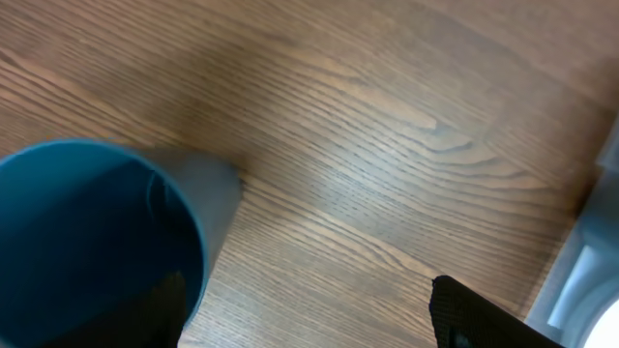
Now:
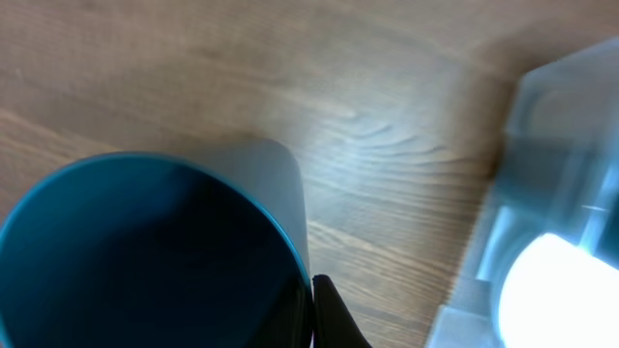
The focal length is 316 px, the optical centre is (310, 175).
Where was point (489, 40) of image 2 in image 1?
[594, 60]
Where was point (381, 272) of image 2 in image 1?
hidden
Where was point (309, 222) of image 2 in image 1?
[369, 238]
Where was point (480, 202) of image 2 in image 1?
[560, 239]
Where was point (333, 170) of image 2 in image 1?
[403, 184]
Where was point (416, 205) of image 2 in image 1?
[488, 234]
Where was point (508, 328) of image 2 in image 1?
out of view
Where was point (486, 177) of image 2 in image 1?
[571, 212]
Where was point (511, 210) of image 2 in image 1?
[596, 252]
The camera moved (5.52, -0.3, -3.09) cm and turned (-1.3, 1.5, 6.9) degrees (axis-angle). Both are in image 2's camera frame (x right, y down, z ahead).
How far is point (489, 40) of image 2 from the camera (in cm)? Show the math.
In image 1: (594, 60)
Lens distortion: small
With the camera's turn undone = (594, 60) rotated by (1.3, -1.5, -6.9) degrees = (566, 22)
Shift in x = 566 - 489 = 77 px
Pixels from centre = 566 - 310 = 256 px
Depth = (focal length × move right - pixels from centre × move ahead) / shift = (316 × 5.52 - 256 × (-3.09)) / 77 = (1744.32 - (-791.04)) / 77 = 2535.36 / 77 = 32.9 cm
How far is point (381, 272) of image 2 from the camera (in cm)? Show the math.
In image 1: hidden, so can't triangulate
Estimated depth ≈ 34.0 cm
